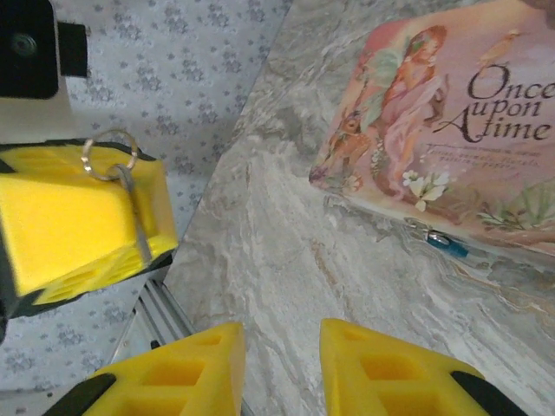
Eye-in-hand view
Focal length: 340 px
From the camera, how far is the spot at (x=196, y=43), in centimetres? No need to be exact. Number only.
64
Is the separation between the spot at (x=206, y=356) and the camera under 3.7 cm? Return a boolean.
False
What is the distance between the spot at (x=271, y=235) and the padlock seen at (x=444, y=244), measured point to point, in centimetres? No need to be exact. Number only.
25
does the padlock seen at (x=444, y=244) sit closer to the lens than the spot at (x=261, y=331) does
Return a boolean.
True
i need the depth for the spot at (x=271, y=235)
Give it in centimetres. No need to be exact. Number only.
48
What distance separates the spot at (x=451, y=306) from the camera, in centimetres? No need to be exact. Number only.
29
